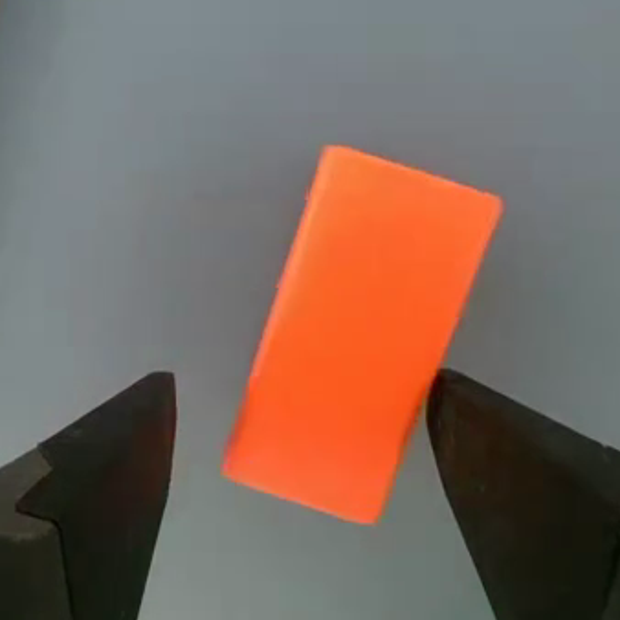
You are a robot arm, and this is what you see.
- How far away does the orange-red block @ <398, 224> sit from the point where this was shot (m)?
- 0.098 m.
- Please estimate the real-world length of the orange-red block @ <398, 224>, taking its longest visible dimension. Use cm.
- 6.2 cm.
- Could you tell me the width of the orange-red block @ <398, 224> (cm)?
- 3.0 cm.
